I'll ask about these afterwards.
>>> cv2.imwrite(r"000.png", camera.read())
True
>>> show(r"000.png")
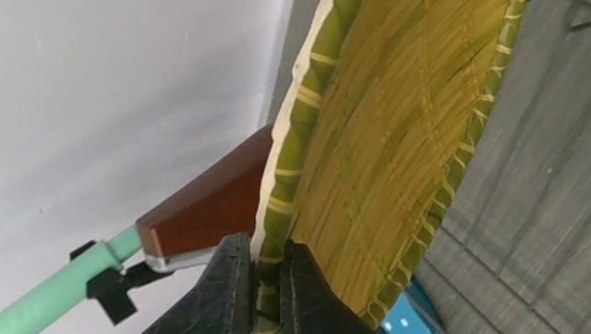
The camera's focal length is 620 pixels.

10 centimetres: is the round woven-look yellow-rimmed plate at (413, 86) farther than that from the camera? yes
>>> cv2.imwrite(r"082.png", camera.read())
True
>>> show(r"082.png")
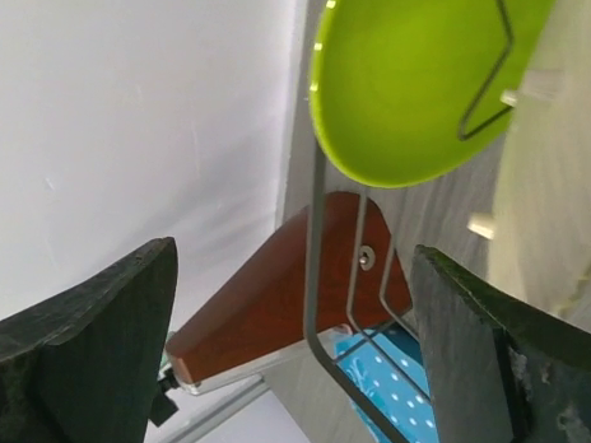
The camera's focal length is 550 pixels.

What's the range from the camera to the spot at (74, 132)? about 40.7 centimetres
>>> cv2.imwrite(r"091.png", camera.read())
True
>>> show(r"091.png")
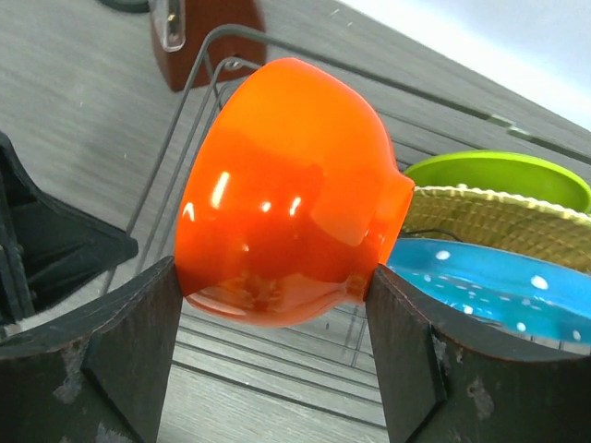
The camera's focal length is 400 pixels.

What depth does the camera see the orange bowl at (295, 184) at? about 12.2 centimetres
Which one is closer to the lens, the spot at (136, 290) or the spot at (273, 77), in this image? the spot at (136, 290)
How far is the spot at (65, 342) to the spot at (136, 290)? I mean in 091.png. about 3.7 centimetres
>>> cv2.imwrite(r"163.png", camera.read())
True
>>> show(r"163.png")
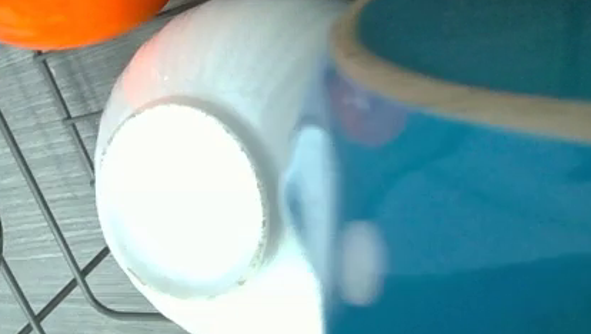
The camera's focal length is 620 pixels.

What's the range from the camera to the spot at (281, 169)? about 14.8 centimetres
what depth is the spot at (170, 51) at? about 16.9 centimetres
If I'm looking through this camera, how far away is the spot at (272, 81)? about 15.7 centimetres
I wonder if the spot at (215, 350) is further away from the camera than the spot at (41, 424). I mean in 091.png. yes
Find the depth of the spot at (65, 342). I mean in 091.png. about 7.0 centimetres
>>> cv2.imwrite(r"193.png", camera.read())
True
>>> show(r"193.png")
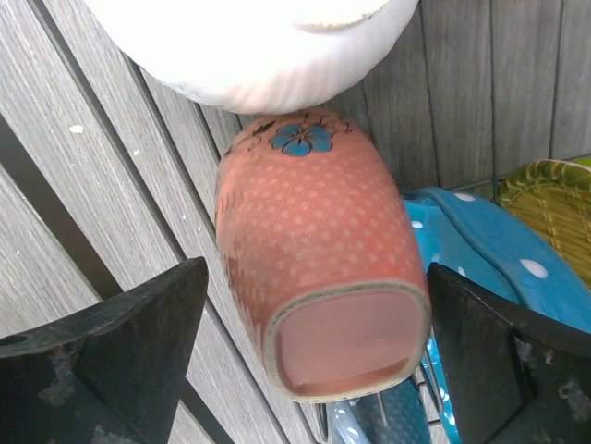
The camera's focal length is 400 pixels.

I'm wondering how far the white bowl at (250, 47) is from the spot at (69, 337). about 8.2 centimetres
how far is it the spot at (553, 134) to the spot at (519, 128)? about 2.3 centimetres
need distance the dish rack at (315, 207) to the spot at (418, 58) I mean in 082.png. about 13.3 centimetres
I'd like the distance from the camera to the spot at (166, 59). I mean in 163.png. about 16.9 centimetres
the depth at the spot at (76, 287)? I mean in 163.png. about 34.9 centimetres
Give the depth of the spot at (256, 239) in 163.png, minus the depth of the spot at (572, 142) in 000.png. -21.4 centimetres
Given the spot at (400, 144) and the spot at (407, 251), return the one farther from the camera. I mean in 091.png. the spot at (400, 144)
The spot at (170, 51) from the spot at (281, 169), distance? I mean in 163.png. about 5.0 centimetres
